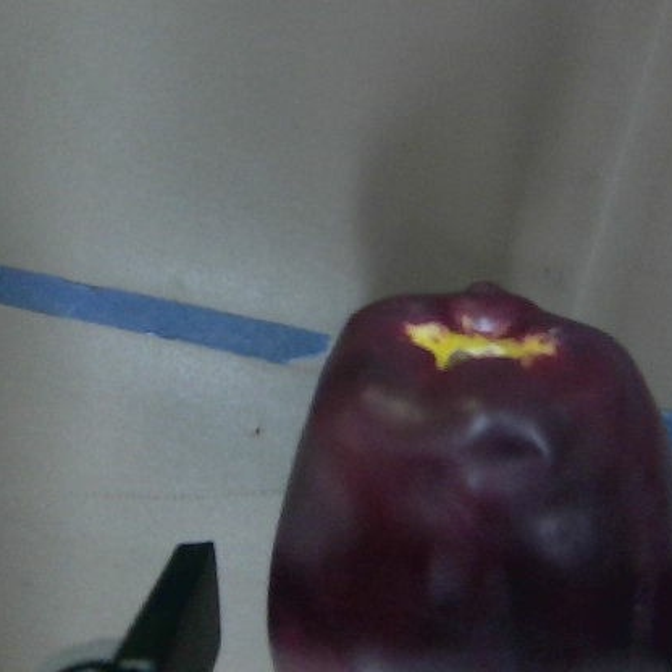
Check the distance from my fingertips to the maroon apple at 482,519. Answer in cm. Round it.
4 cm
